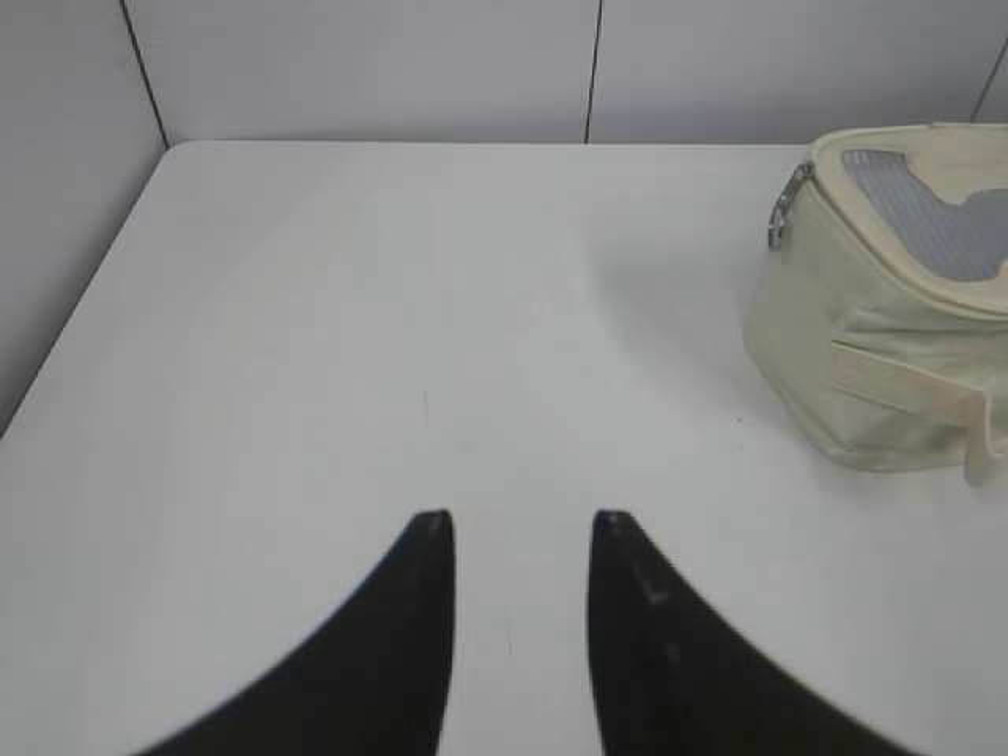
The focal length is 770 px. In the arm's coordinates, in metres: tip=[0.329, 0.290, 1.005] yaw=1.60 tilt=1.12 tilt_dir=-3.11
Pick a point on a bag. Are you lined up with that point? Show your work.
Bag: pixel (857, 340)
Spot straight below the gripper: below the image
Gap right in the image ~ 0.179 m
Gap up in the image ~ 0.228 m
Image right, in the arm's axes = (cos(yaw), sin(yaw)) = (cos(1.60), sin(1.60)) = (-0.029, 1.000)
Image up, in the arm's axes = (-sin(yaw), cos(yaw)) = (-1.000, -0.029)
Move = gap right * image right + gap up * image up = 0.179 * (-0.029, 1.000) + 0.228 * (-1.000, -0.029) = (-0.233, 0.172) m
Target = tip + move = (0.329, 0.290) + (-0.233, 0.172) = (0.096, 0.462) m
Distance to move = sqrt((-0.233)**2 + 0.172**2) = 0.290 m
Lined up (within 0.02 m)? 0.290 >= 0.02, so no
